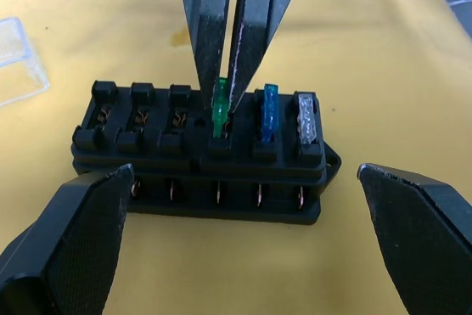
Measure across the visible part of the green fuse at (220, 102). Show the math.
True size ≈ 1.9 cm
Edge pixels: (217, 137), (223, 77)
Apparent size = sqrt((223 - 217)^2 + (137 - 77)^2) = 60 px
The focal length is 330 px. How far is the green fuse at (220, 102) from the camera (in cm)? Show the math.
Depth = focal length * true size / apparent size = 330 * 1.9 / 60 = 10.4 cm
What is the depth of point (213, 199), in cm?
11.8
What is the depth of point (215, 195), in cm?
11.7
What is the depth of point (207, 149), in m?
0.105
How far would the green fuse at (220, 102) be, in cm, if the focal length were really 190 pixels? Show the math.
Depth = focal length * true size / apparent size = 190 * 1.9 / 60 = 6.0 cm
